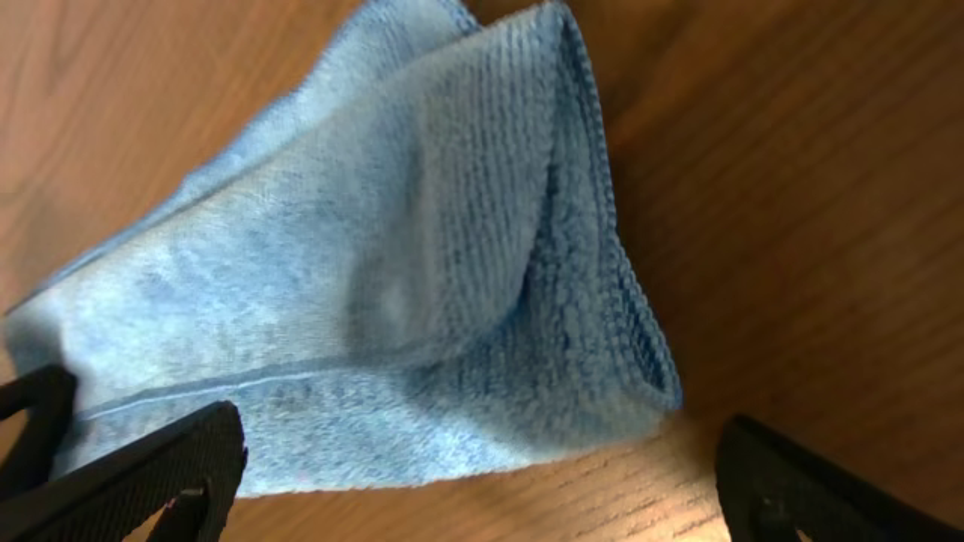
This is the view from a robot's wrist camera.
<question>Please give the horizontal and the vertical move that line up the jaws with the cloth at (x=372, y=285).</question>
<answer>2.8 centimetres left, 1.3 centimetres up</answer>
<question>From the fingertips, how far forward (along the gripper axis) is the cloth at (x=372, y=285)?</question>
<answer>4.5 centimetres</answer>
